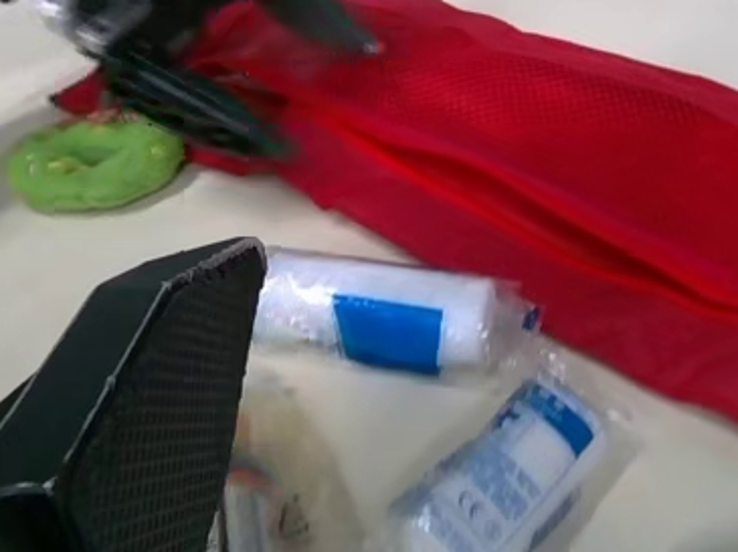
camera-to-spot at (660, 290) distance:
28.3 cm
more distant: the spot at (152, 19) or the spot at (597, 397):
the spot at (152, 19)
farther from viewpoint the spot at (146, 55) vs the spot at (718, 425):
the spot at (146, 55)
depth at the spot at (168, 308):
7.5 cm
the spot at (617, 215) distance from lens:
30.6 cm
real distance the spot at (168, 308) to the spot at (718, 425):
21.3 cm
